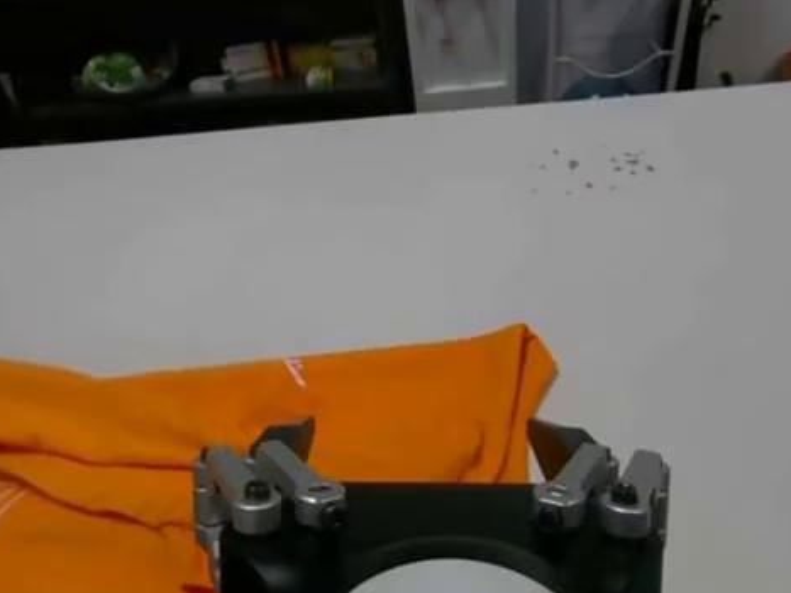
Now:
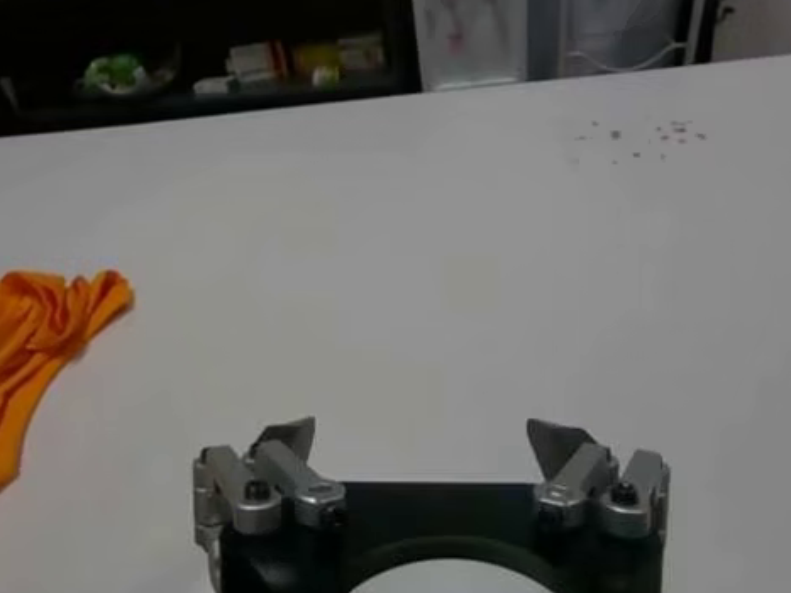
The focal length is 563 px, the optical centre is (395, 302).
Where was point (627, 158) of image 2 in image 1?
[582, 189]
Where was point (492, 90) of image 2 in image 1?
[466, 114]
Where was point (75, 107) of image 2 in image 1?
[73, 104]
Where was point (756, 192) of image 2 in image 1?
[693, 227]
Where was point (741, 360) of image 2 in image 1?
[655, 387]
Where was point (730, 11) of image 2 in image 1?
[716, 18]
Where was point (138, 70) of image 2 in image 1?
[135, 69]
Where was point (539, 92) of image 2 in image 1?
[510, 118]
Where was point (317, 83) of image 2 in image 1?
[311, 84]
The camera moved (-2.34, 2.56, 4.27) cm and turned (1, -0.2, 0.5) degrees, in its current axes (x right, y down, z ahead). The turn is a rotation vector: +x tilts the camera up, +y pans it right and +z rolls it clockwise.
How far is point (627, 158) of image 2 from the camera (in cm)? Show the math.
In image 1: (582, 189)
Lens distortion: small
Without the rotation = (582, 189) rotated by (-1, 0.2, -0.5) degrees = (583, 197)
Disparity in x = 583 - 627 = -44 px
Pixels from centre = 583 - 395 = 188 px
Depth = (focal length * move right - pixels from centre * move ahead) / disparity = (563 * (-2.34) - 188 * 4.27) / (-44) = (-1317.42 - 802.76) / (-44) = -2120.18 / (-44) = 48.2 cm
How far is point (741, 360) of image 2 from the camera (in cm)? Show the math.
In image 1: (655, 387)
Lens distortion: small
Without the rotation = (655, 387) rotated by (-1, 0.2, -0.5) degrees = (659, 395)
Disparity in x = 659 - 741 = -82 px
Pixels from centre = 659 - 395 = 264 px
Depth = (focal length * move right - pixels from centre * move ahead) / disparity = (563 * (-2.34) - 264 * 4.27) / (-82) = (-1317.42 - 1127.28) / (-82) = -2444.7 / (-82) = 29.8 cm
